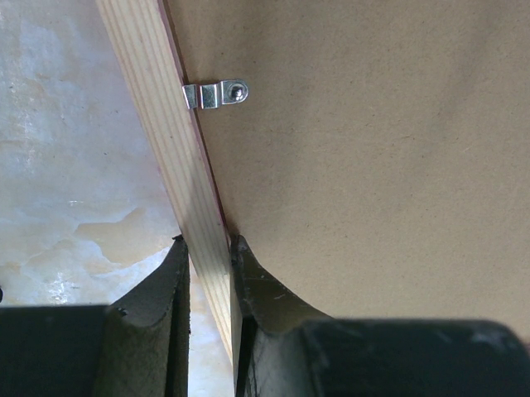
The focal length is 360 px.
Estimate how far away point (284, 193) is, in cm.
14.7
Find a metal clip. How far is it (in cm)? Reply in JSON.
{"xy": [225, 93], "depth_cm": 12.1}
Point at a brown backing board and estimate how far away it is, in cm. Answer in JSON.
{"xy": [383, 149], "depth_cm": 13.9}
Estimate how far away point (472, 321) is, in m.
0.034
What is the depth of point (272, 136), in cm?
13.2
